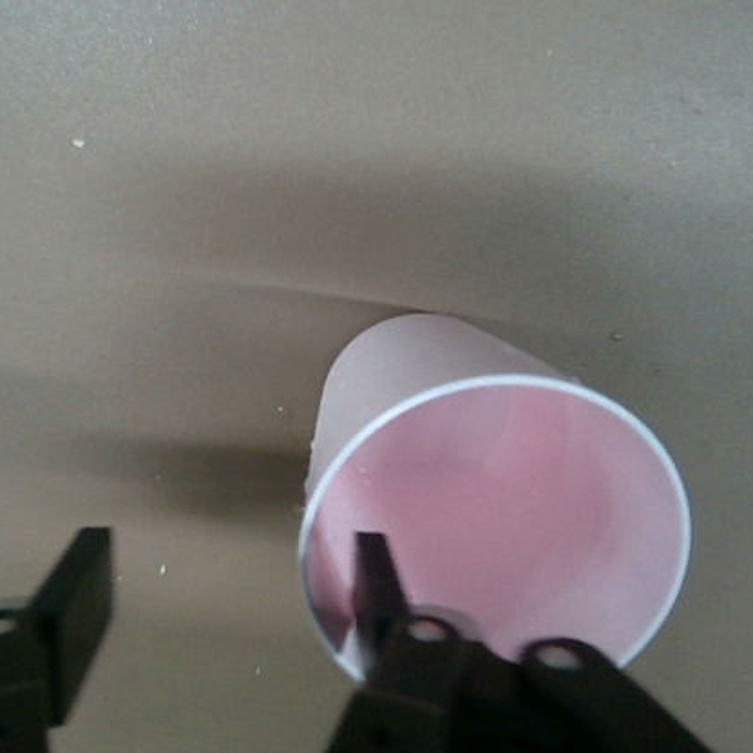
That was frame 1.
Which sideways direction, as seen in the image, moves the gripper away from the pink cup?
left
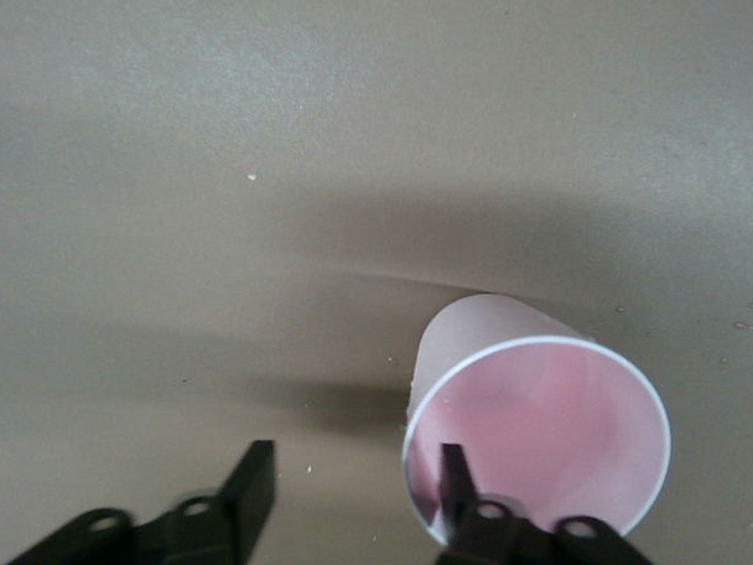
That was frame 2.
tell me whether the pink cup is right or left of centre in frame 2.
right
